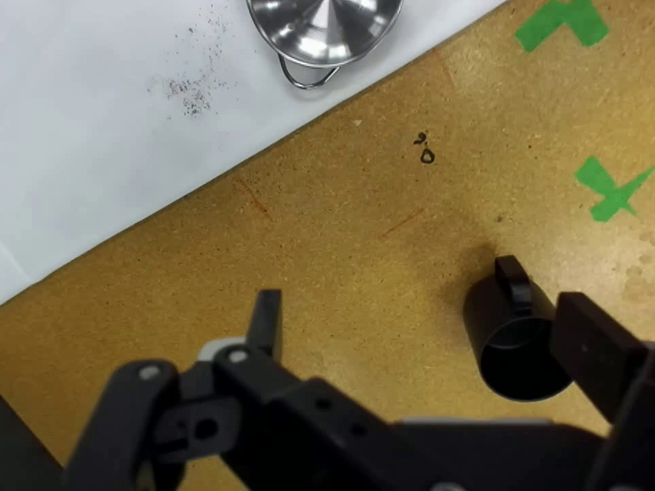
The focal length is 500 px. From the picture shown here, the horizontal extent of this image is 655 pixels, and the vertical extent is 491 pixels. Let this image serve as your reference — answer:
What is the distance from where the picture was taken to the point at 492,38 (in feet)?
1.402

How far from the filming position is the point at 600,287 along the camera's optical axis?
0.499 meters

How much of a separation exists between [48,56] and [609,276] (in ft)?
1.901

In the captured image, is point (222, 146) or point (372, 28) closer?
point (372, 28)

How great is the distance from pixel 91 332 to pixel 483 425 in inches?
22.62

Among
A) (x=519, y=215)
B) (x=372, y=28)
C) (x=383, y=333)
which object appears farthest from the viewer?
(x=383, y=333)

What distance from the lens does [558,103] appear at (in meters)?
0.442

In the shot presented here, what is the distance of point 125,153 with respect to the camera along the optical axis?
0.497 metres

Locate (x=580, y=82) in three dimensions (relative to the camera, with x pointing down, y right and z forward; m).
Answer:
(-0.141, 0.219, 0.434)

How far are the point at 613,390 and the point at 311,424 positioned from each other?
0.290 ft

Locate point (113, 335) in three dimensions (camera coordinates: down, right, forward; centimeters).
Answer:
(10.5, -24.7, 57.8)

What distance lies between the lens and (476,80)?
44.1cm

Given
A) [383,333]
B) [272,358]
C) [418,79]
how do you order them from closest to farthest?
1. [272,358]
2. [418,79]
3. [383,333]

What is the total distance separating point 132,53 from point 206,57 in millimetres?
70

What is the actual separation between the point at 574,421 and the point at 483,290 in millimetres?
219

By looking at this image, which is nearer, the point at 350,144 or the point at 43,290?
the point at 350,144

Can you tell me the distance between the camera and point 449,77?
442mm

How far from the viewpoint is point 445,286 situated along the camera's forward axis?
1.690ft

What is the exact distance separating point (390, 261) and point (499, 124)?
16.6 cm

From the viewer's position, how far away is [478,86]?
44.3 centimetres

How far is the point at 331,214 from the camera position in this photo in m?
0.499

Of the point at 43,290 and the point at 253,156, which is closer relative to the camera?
the point at 253,156

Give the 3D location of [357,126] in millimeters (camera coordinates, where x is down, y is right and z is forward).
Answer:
(-111, 28, 467)
